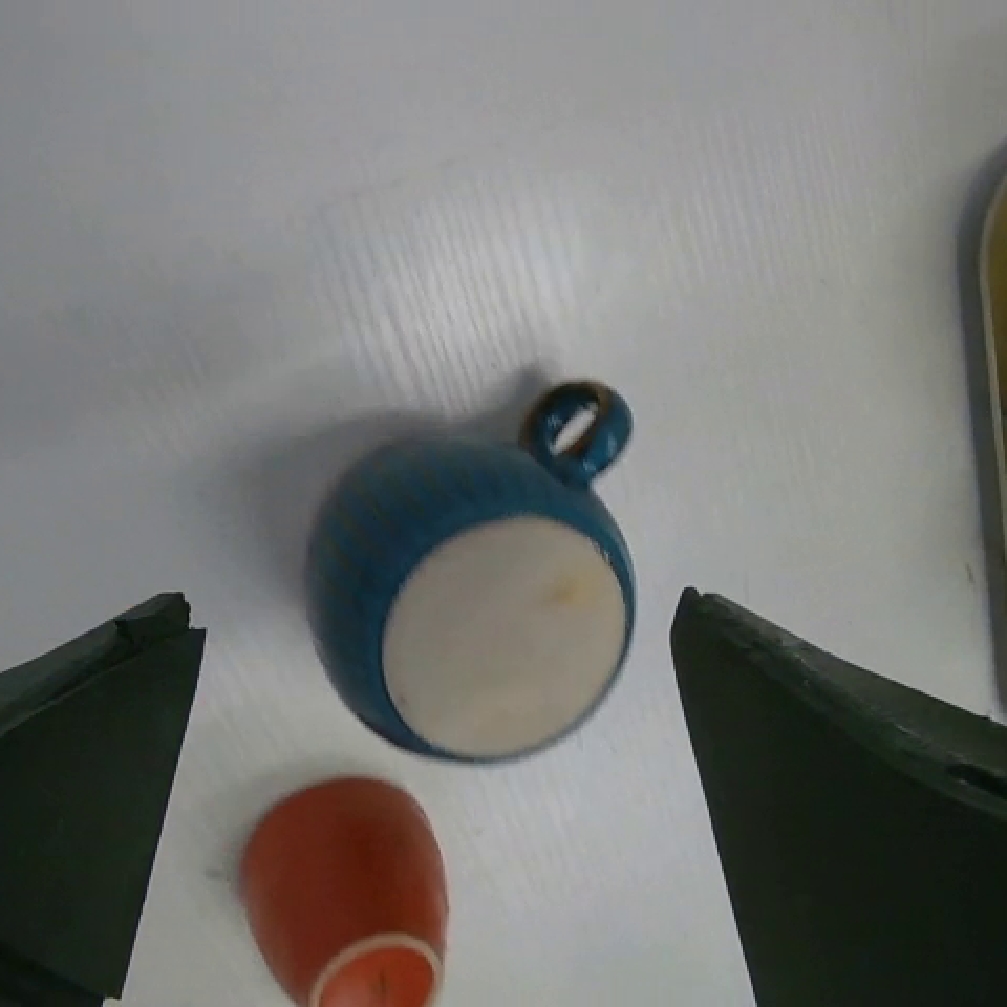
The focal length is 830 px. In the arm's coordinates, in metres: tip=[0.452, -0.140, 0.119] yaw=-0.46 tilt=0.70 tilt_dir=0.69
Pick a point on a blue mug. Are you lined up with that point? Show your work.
Blue mug: at (470, 592)
Spot straight below the gripper: (380, 548)
Offset right in the picture ≈ 0.020 m
Offset up in the picture ≈ -0.010 m
Picture right, in the arm's axes = (cos(yaw), sin(yaw)) = (cos(-0.46), sin(-0.46)) = (0.896, -0.444)
Picture up, in the arm's axes = (-sin(yaw), cos(yaw)) = (0.444, 0.896)
Move = offset right × picture right + offset up × picture up = 0.020 × (0.896, -0.444) + (-0.010) × (0.444, 0.896) = (0.013, -0.018) m
New position = tip + move = (0.452, -0.140) + (0.013, -0.018) = (0.465, -0.158) m
Length of the move = √(0.013² + (-0.018)²) = 0.022 m
Lined up (within 0.02 m)? 0.022 ≥ 0.02, so no
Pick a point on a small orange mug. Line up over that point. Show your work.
Small orange mug: at (340, 869)
Spot straight below the gripper: (380, 548)
Offset right in the picture ≈ -0.007 m
Offset up in the picture ≈ -0.104 m
Picture right, in the arm's axes = (cos(yaw), sin(yaw)) = (cos(-0.46), sin(-0.46)) = (0.896, -0.444)
Picture up, in the arm's axes = (-sin(yaw), cos(yaw)) = (0.444, 0.896)
Move = offset right × picture right + offset up × picture up = -0.007 × (0.896, -0.444) + (-0.104) × (0.444, 0.896) = (-0.052, -0.090) m
New position = tip + move = (0.452, -0.140) + (-0.052, -0.090) = (0.400, -0.230) m
Length of the move = √((-0.052)² + (-0.090)²) = 0.104 m
Lined up to begin with (within 0.02 m)? 0.104 ≥ 0.02, so no
